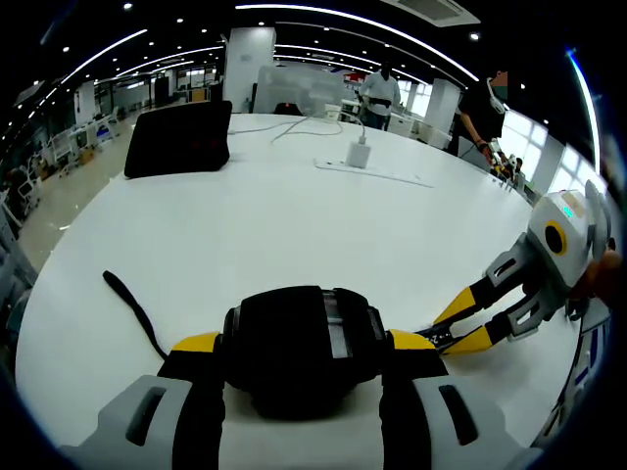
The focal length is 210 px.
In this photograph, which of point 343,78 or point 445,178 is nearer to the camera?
point 445,178

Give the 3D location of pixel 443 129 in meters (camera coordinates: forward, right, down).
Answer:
(4.327, 3.804, -3.090)

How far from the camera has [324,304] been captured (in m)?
0.08

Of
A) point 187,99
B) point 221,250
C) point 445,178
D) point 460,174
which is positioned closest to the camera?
point 221,250

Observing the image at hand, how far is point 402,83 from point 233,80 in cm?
498.7

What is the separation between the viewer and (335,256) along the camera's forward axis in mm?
229

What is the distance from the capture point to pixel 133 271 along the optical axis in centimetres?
17.1

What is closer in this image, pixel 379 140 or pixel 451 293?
pixel 451 293

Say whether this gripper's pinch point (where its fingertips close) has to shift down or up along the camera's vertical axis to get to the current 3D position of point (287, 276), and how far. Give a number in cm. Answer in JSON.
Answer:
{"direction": "up", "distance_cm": 2.2}

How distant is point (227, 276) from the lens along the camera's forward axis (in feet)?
0.62

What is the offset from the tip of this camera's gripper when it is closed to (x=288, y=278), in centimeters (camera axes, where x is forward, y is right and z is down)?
(8.4, -2.3, -2.0)

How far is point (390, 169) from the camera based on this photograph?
0.47m

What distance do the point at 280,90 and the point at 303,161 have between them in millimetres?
740

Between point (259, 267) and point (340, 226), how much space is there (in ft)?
0.40

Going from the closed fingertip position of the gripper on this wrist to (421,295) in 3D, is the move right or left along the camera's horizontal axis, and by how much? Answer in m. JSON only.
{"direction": "right", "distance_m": 0.122}

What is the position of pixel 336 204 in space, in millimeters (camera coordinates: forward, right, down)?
(309, 42, -53)

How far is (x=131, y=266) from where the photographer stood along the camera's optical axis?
174mm

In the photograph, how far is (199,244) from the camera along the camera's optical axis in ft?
0.70

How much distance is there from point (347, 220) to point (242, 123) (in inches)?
24.51

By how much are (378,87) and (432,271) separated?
9.865ft

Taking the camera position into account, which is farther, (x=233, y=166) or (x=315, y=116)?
(x=315, y=116)

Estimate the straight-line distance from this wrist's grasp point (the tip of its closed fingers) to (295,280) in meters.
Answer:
0.09

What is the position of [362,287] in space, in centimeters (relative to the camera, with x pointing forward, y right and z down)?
(20.1, 5.5, 4.9)

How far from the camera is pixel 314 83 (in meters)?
0.84

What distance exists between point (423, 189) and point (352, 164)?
0.18m

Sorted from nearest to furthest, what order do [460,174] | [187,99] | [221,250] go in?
1. [221,250]
2. [460,174]
3. [187,99]

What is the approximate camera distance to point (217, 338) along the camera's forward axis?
91 millimetres
